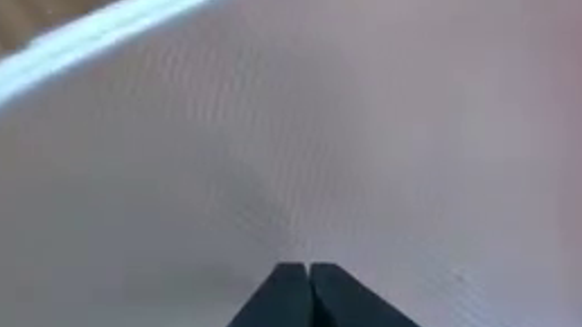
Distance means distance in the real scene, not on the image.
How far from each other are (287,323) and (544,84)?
0.089m

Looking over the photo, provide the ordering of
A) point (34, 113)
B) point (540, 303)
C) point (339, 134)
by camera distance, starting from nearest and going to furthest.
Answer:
1. point (34, 113)
2. point (339, 134)
3. point (540, 303)

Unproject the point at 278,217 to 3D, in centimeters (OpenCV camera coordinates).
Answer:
(-0.2, 1.0, 13.5)

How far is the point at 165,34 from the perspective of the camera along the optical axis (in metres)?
0.121

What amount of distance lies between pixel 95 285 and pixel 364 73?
6.1 cm

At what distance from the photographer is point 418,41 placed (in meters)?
0.138

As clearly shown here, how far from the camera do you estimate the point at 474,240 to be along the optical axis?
151 mm

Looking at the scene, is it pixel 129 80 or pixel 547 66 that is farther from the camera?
pixel 547 66

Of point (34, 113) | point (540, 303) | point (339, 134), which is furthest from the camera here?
point (540, 303)

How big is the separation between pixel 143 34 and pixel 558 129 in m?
0.085

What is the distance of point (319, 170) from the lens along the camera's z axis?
0.136 metres

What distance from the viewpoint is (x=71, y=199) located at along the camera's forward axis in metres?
0.120

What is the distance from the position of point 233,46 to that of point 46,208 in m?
0.042

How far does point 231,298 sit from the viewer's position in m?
0.135

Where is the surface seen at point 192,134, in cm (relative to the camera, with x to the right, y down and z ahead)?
(-1.7, -0.5, 12.6)

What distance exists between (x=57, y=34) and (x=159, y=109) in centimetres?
2.0

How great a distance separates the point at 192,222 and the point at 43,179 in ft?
0.089

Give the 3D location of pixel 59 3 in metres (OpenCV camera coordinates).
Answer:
(-0.038, -0.026, 0.116)

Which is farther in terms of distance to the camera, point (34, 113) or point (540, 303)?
point (540, 303)

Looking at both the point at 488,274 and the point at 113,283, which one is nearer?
the point at 113,283

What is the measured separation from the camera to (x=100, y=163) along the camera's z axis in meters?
0.121

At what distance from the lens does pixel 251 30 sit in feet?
0.413

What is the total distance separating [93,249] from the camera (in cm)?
12.3
